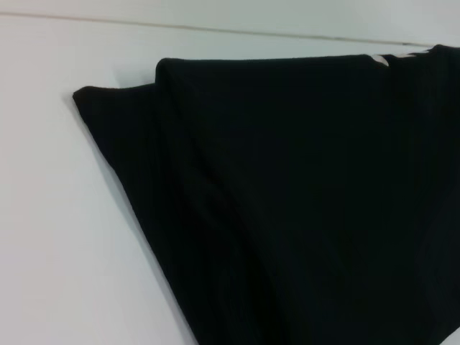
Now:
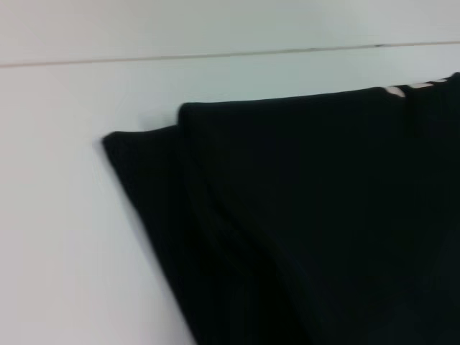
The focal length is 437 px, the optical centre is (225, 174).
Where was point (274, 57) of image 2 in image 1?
[296, 42]
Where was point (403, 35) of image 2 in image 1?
[429, 36]
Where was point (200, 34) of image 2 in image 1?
[222, 10]
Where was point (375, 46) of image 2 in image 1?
[400, 43]
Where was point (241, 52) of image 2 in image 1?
[262, 33]
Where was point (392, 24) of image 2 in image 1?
[418, 24]
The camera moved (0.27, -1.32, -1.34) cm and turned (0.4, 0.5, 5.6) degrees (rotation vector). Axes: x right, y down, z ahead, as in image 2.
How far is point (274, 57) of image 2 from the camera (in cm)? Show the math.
Same point in image 1: (296, 42)
Lens distortion: small
With the camera's turn undone = (296, 42) rotated by (-0.4, -0.5, -5.6) degrees = (279, 39)
Shift in y = 39 − 57 = -18 px
Pixels from centre = 39 − 174 = -135 px
Depth = (focal length × move down − pixels from centre × move ahead) ÷ shift = (437 × (-1.32) − (-135) × (-1.34)) ÷ (-18) = (-576.84 − 180.9) ÷ (-18) = -757.74 ÷ (-18) = 42.1 cm
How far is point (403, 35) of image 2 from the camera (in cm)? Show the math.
Same point in image 1: (429, 36)
Lens distortion: small
With the camera's turn undone = (429, 36) rotated by (-0.4, -0.5, -5.6) degrees = (410, 21)
Shift in y = 21 − 35 = -14 px
Pixels from centre = 21 − 174 = -153 px
Depth = (focal length × move down − pixels from centre × move ahead) ÷ shift = (437 × (-1.32) − (-153) × (-1.34)) ÷ (-14) = (-576.84 − 205.02) ÷ (-14) = -781.86 ÷ (-14) = 55.8 cm
